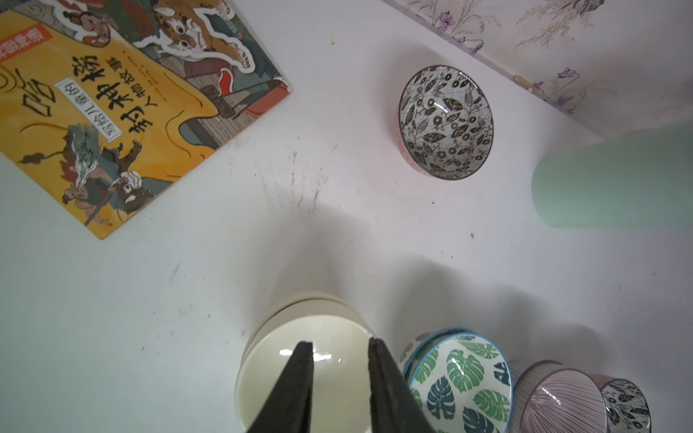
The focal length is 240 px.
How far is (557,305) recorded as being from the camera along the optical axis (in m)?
0.35

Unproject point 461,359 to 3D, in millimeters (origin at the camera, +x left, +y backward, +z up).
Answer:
(-136, -277, -155)

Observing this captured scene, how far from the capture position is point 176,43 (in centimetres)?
23.8

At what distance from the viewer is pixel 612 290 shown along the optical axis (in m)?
0.39

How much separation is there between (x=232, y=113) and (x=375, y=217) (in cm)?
18.9

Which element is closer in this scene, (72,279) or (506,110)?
(72,279)

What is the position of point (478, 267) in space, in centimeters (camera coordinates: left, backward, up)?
(-18.1, -32.4, -6.7)

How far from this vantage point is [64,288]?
215mm

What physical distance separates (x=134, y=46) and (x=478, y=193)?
1.353 feet

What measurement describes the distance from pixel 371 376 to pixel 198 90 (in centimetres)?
27.8

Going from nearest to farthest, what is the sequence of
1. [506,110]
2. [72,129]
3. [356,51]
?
[72,129], [356,51], [506,110]

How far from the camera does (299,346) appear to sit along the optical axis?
0.292ft

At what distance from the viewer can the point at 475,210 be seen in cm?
32.9

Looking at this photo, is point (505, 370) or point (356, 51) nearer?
point (505, 370)

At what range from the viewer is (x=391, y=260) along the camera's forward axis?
294mm

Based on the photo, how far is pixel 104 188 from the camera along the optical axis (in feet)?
0.72

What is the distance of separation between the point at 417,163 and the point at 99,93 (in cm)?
30.1
